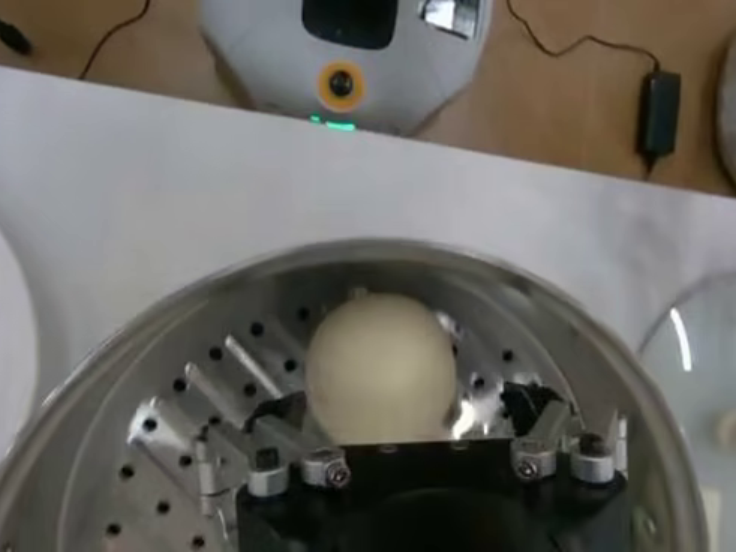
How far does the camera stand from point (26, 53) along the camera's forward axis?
105.9cm

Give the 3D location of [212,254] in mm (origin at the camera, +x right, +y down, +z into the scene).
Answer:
(-121, -17, 386)

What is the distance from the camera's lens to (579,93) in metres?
1.232

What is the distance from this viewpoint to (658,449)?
21.1 cm

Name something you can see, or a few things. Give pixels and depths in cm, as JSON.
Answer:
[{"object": "baozi", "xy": [379, 365], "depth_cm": 21.1}]

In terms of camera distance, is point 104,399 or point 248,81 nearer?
point 104,399

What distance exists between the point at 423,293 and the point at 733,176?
1495mm

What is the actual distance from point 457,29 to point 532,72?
355 mm

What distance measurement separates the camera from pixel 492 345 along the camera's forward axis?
26.7cm

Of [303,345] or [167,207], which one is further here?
[167,207]

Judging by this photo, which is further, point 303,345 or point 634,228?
point 634,228

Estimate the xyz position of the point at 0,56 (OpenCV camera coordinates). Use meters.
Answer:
(-0.773, -0.462, 1.059)

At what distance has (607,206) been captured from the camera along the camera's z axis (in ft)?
1.452

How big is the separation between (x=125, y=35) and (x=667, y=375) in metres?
1.204

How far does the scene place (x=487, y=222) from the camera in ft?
1.385

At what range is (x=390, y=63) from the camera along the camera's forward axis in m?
0.908

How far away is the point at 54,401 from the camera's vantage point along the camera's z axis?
169 mm

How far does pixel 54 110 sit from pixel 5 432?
23.1 centimetres
